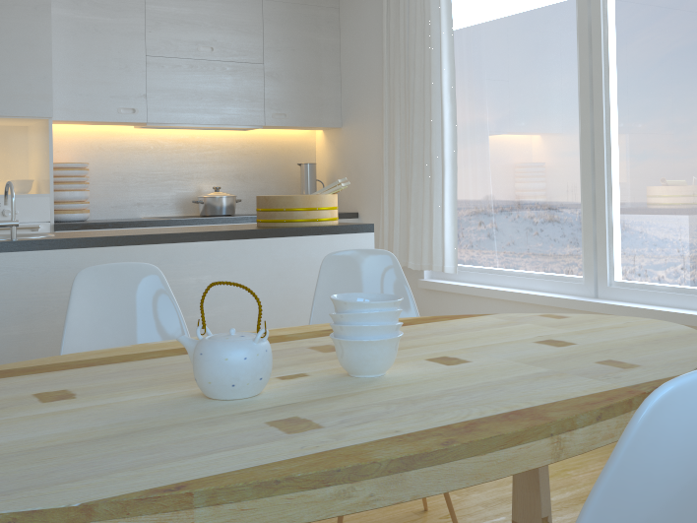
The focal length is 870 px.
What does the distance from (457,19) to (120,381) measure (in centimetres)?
385

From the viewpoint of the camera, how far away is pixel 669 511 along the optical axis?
0.97m

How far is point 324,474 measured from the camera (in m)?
1.22

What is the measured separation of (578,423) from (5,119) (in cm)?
432

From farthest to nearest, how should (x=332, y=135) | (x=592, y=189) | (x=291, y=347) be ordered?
1. (x=332, y=135)
2. (x=592, y=189)
3. (x=291, y=347)

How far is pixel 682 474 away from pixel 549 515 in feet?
4.16

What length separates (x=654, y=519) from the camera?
0.96 m

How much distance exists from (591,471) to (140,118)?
3.44m

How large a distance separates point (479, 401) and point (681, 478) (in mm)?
612

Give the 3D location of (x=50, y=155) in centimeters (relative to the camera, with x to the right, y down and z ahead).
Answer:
(-167, -60, 498)

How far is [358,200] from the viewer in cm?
601

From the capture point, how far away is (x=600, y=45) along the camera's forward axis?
412 cm

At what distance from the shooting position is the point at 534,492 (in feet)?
7.11

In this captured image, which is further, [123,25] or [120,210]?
[120,210]

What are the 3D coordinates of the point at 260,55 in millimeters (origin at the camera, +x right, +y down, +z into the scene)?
(-592, -1381, 5792)

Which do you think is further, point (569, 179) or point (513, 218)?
point (513, 218)

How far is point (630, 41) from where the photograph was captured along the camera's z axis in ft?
13.1

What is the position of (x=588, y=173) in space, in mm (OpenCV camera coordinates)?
(1192, -433, 4253)

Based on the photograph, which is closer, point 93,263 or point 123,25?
point 93,263

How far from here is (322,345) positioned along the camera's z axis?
85.3 inches

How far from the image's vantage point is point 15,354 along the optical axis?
3.21 metres

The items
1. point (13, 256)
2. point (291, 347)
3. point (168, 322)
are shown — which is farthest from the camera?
point (13, 256)

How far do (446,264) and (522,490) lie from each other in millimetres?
2890
